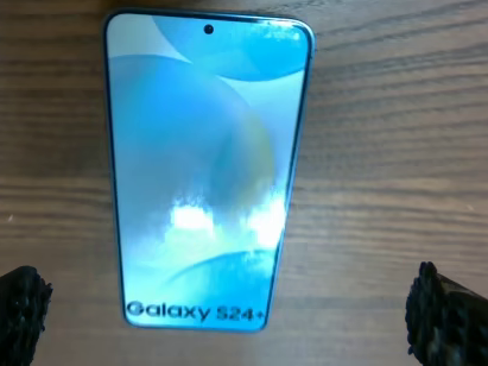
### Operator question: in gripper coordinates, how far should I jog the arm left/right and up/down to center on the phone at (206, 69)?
It's 9 mm to the left and 37 mm up.

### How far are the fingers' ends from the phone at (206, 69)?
That's about 79 mm.

